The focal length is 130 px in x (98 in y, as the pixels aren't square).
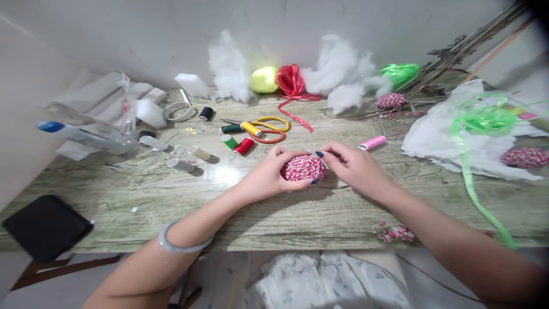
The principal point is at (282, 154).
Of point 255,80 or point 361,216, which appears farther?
point 255,80

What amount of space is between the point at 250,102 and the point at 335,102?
0.24 m

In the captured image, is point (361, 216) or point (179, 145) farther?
point (179, 145)

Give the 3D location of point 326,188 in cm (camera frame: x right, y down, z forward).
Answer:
(8.6, 8.9, 26.2)

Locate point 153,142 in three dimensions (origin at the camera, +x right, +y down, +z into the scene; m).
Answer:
(-0.288, -0.032, 0.301)

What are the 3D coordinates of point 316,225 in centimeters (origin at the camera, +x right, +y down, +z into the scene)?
(5.9, 16.3, 22.9)

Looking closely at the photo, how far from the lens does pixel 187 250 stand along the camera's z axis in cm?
18.1

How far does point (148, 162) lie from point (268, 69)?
0.45 metres

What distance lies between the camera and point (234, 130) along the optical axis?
1.132 ft

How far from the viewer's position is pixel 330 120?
35.8cm

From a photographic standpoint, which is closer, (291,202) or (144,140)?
(291,202)

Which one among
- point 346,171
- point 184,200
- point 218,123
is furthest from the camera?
point 218,123

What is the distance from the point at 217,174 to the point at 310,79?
0.41 meters

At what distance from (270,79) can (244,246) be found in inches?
20.24

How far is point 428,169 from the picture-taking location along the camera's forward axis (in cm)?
27.1

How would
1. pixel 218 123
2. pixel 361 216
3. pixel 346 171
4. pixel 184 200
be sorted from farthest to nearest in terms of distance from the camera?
pixel 218 123, pixel 184 200, pixel 361 216, pixel 346 171

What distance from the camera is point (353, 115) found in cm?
36.4

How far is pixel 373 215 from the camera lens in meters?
0.23

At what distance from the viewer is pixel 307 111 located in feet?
1.25

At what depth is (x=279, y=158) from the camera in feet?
0.72

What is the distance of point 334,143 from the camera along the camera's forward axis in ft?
0.65

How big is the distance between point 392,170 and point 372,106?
9.89 inches

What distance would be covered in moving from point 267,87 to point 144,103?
1.083ft
